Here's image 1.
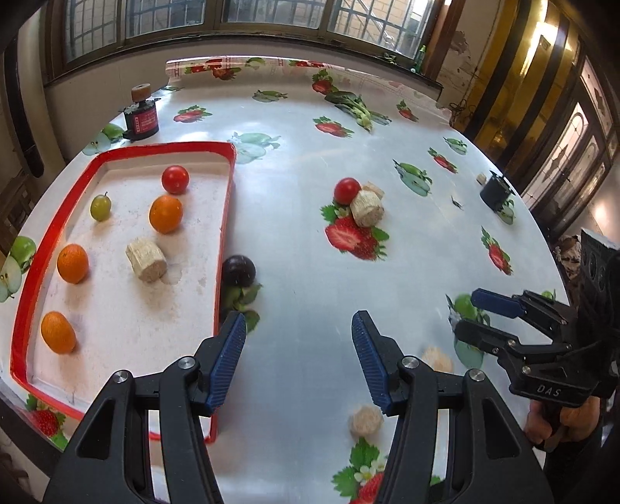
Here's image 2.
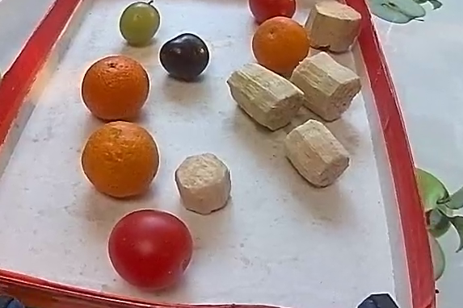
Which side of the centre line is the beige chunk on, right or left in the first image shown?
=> left
